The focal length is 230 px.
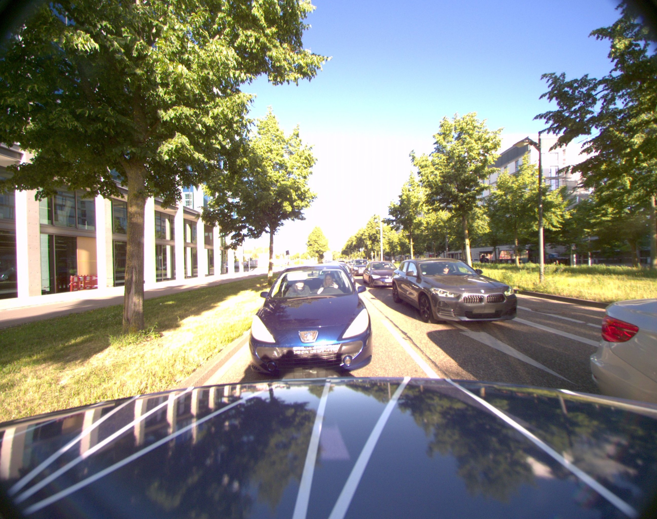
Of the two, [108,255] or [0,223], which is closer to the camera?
[0,223]

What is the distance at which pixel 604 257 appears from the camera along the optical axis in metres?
42.5

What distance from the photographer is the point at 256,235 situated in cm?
1642

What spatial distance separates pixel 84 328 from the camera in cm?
613

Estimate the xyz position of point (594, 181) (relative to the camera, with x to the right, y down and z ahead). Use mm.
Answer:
(8085, -2452, 7046)

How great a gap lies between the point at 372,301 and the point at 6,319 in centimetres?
1215

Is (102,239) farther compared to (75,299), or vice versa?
(102,239)

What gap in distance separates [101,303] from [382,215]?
133 feet

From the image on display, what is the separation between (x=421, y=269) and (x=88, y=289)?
68.2 ft

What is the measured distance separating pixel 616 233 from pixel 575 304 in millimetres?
30430

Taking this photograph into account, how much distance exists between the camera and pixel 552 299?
7666mm

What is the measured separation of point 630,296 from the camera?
669 centimetres

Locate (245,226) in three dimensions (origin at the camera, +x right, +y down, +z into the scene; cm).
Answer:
(-528, -225, 1450)

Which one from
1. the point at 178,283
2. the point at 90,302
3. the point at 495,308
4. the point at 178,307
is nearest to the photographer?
the point at 495,308

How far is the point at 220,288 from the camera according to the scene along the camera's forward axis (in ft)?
49.2

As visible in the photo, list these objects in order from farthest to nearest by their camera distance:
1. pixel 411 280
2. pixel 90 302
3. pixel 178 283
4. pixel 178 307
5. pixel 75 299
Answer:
pixel 178 283 → pixel 75 299 → pixel 90 302 → pixel 178 307 → pixel 411 280

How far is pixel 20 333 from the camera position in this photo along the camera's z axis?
5827mm

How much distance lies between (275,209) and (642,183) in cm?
2230

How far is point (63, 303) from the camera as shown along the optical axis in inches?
398

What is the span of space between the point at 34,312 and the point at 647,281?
2672 cm

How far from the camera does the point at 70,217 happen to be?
14836 millimetres

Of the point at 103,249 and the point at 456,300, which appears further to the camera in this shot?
the point at 103,249

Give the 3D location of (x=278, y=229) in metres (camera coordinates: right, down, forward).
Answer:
(-3.96, -2.49, 17.75)
